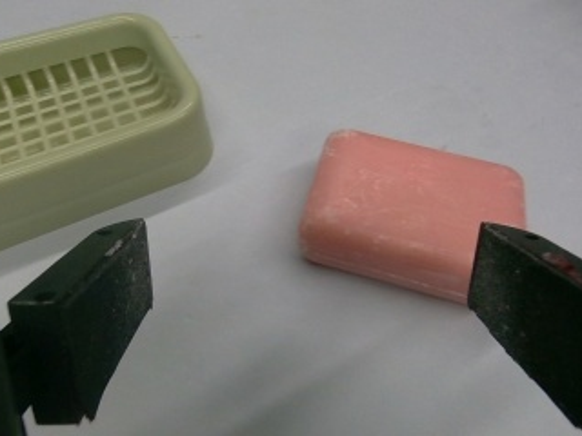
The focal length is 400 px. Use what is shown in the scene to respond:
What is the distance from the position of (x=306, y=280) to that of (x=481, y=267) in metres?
0.074

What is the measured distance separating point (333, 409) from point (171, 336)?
0.060m

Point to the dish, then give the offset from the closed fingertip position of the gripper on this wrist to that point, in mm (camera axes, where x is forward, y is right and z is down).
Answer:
[40, 128], offset (50, -111, -46)

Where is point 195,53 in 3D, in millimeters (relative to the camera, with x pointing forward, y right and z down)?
(224, -55, -94)

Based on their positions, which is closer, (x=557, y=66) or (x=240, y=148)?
(x=240, y=148)

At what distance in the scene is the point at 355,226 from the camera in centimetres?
13.5

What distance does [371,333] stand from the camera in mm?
142

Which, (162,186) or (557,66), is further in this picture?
(557,66)

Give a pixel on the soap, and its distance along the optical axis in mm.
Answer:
[415,213], 137 mm

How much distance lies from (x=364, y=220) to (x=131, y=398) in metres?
0.096

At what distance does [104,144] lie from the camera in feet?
0.462

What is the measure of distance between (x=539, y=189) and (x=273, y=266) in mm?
127

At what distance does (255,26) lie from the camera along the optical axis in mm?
242

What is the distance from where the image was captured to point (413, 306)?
149 millimetres

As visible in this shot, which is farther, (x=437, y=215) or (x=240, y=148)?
(x=240, y=148)

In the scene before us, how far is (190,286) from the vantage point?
14.8 centimetres

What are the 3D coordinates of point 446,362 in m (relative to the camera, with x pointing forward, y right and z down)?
(0.139, 0.054, 0.050)

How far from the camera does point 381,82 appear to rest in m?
0.219

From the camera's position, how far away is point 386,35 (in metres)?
0.244
